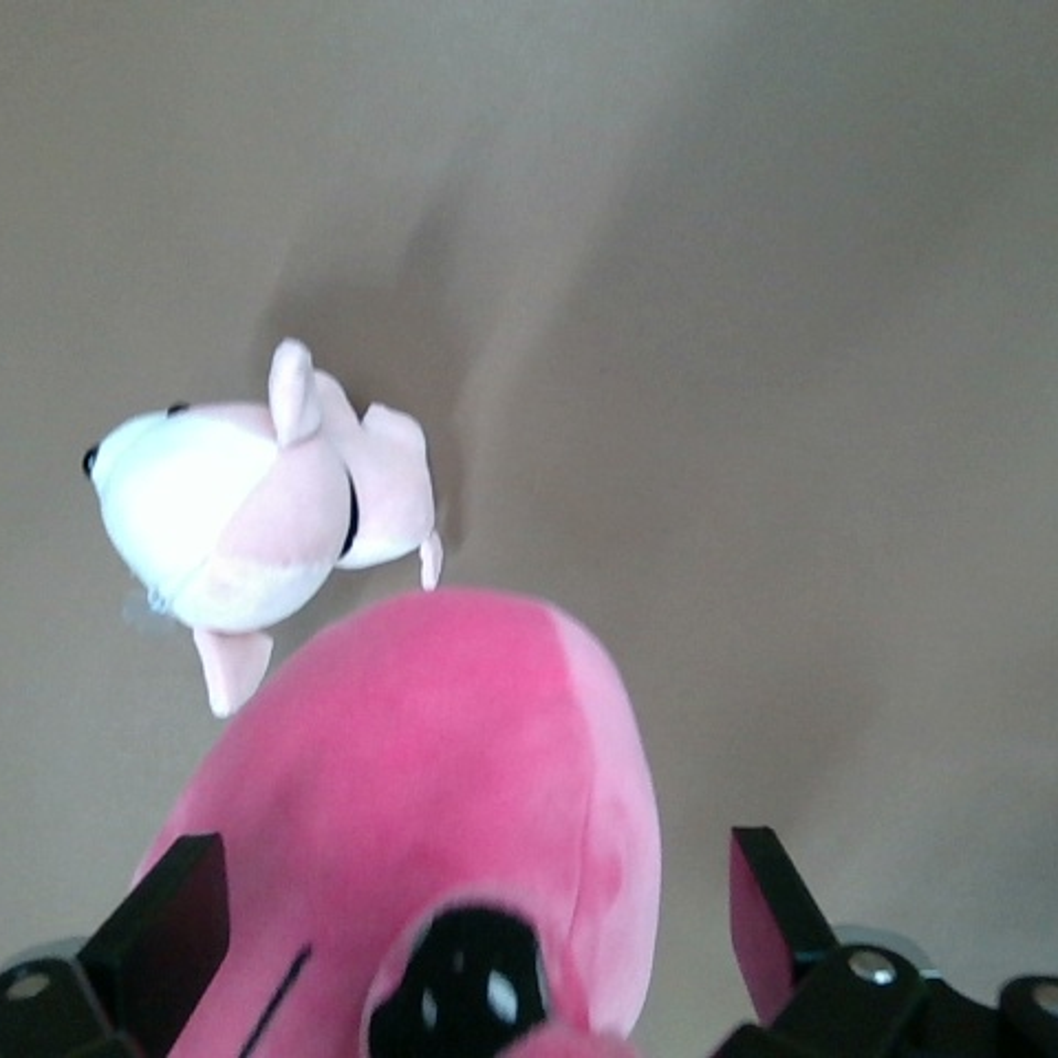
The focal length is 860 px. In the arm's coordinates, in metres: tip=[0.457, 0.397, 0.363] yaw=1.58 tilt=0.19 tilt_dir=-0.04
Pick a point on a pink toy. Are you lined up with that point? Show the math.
Pink toy: pixel (428, 803)
Spot straight below the gripper: (486, 755)
Error right in the picture: about -0.012 m
Error up in the picture: about -0.007 m
Picture right, in the arm's axes = (cos(yaw), sin(yaw)) = (cos(1.58), sin(1.58)) = (-0.009, 1.000)
Picture up, in the arm's axes = (-sin(yaw), cos(yaw)) = (-1.000, -0.009)
Move = error right * picture right + error up * picture up = -0.012 * (-0.009, 1.000) + (-0.007) * (-1.000, -0.009) = (0.007, -0.012) m
New position = tip + move = (0.457, 0.397) + (0.007, -0.012) = (0.464, 0.385) m
Length of the move = sqrt(0.007^2 + (-0.012)^2) = 0.014 m
Lined up (within 0.02 m)? 0.014 < 0.02, so yes
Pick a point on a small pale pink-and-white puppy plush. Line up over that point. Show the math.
Small pale pink-and-white puppy plush: pixel (232, 505)
Spot straight below the gripper: (486, 755)
Error right in the picture: about -0.112 m
Error up in the picture: about 0.012 m
Picture right, in the arm's axes = (cos(yaw), sin(yaw)) = (cos(1.58), sin(1.58)) = (-0.009, 1.000)
Picture up, in the arm's axes = (-sin(yaw), cos(yaw)) = (-1.000, -0.009)
Move = error right * picture right + error up * picture up = -0.112 * (-0.009, 1.000) + 0.012 * (-1.000, -0.009) = (-0.011, -0.112) m
New position = tip + move = (0.457, 0.397) + (-0.011, -0.112) = (0.446, 0.285) m
Length of the move = sqrt((-0.011)^2 + (-0.112)^2) = 0.113 m
Lined up already (within 0.02 m)? 0.113 >= 0.02, so no
